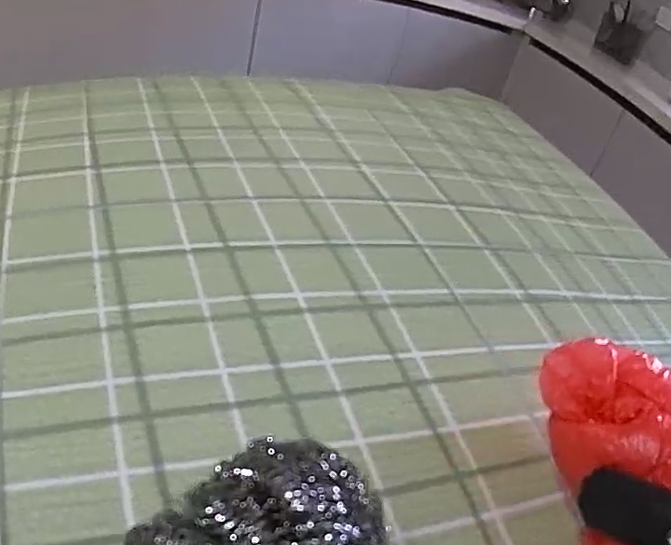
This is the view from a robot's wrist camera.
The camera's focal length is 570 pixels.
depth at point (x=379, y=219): 0.282 m
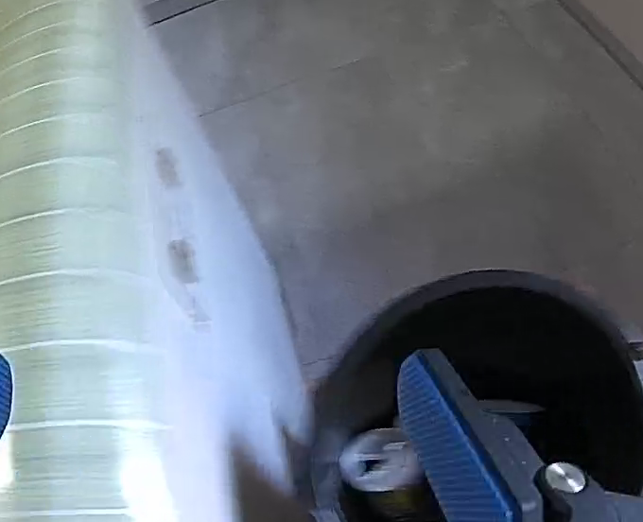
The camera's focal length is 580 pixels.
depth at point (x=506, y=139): 1.271 m
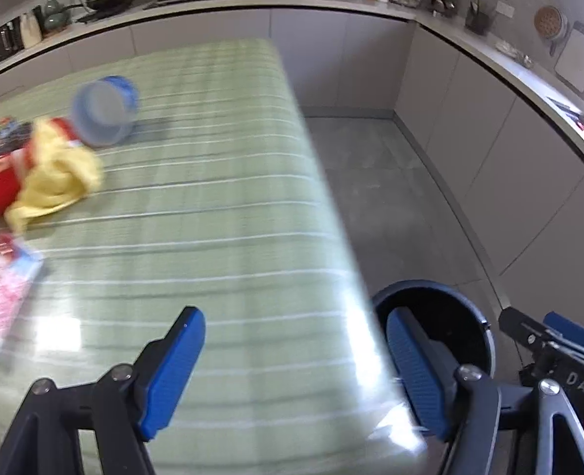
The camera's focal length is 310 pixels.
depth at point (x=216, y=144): 0.301 m
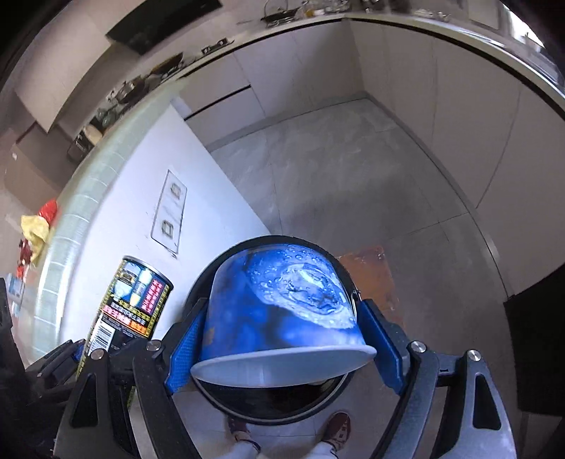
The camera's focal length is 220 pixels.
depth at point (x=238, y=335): 0.074 m
